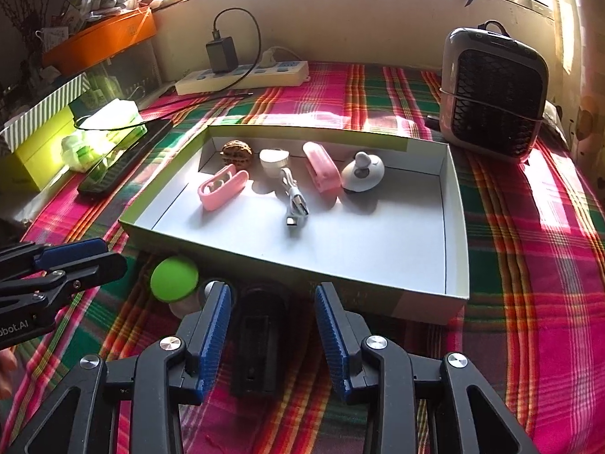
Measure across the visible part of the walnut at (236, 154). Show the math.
Real size ≈ 3.1 cm
Endpoints: (222, 147), (251, 161)
Apparent size = √((251 - 222)² + (161 - 147)²) = 32 px
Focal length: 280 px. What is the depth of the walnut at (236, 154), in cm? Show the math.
Depth = focal length × real size / apparent size = 280 × 3.1 / 32 = 27.1 cm
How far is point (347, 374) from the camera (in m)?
0.070
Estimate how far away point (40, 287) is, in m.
0.106
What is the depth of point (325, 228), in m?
0.204
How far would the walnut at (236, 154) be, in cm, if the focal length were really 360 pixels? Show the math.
Depth = focal length × real size / apparent size = 360 × 3.1 / 32 = 34.9 cm
